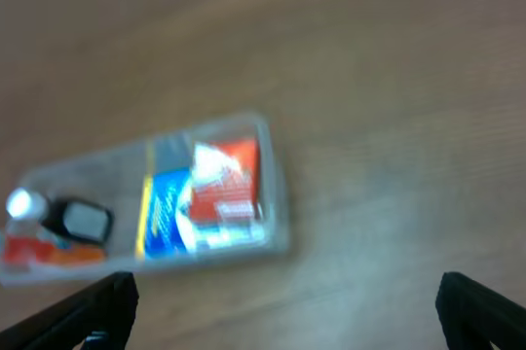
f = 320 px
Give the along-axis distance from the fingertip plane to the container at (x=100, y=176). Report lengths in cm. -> 29.3 cm
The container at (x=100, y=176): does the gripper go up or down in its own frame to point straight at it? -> down
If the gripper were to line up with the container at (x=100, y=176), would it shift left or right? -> left
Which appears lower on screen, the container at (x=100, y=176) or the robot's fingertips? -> the robot's fingertips
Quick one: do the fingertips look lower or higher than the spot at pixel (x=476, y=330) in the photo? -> higher
